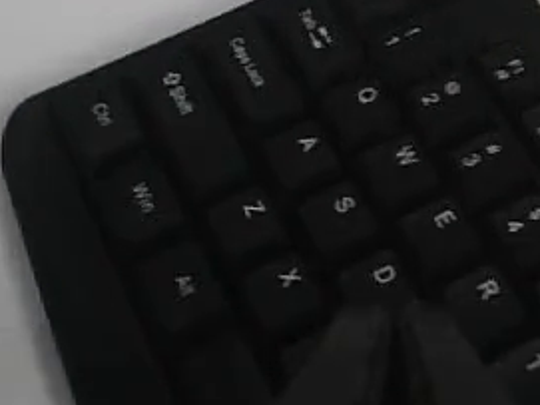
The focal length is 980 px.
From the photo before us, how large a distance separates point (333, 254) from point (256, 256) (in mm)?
18

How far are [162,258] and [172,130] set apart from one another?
3.3cm

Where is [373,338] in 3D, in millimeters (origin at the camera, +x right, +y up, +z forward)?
(11, -14, 104)

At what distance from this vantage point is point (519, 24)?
9.76 inches

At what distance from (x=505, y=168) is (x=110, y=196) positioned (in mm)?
93

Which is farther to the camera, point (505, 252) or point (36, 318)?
point (36, 318)

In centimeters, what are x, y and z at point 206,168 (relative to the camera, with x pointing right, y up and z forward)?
(-1.5, 0.8, 23.6)

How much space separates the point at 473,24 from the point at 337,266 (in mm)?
75

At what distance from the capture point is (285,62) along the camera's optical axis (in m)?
0.248

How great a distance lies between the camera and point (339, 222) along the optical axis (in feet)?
0.743

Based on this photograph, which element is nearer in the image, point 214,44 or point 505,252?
point 505,252

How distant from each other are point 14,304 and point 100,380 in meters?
0.037

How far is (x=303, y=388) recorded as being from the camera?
94 millimetres

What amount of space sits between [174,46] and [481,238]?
9.4cm

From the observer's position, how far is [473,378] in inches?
3.73

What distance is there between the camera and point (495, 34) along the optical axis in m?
0.247

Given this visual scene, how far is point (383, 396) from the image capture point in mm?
94

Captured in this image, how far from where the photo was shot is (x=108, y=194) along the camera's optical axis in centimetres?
23.7

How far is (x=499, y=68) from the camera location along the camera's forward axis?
0.788 feet

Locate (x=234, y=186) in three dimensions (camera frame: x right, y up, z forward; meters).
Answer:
(-0.008, 0.004, 0.235)

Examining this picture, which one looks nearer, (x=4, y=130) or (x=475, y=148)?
(x=475, y=148)
